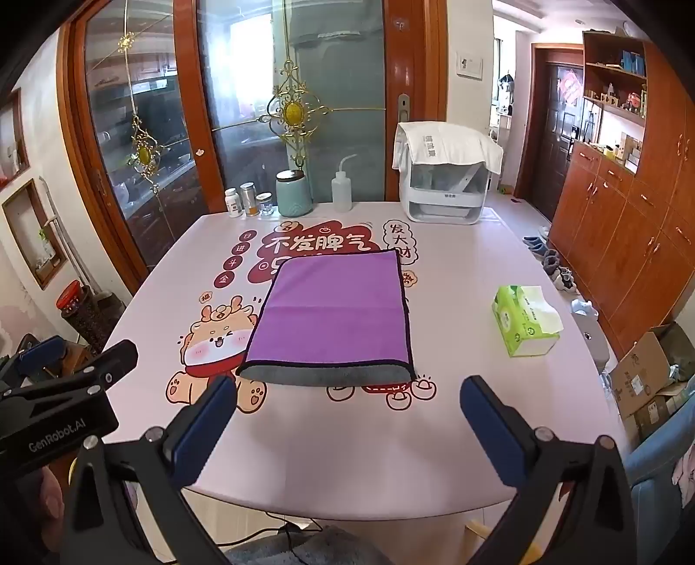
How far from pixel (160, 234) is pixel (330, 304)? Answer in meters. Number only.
1.088

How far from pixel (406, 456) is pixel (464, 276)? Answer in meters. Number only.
0.429

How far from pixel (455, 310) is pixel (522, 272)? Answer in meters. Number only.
0.268

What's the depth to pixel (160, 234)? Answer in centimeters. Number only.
105.0

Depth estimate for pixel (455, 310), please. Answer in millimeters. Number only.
513

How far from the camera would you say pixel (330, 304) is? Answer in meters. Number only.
0.534

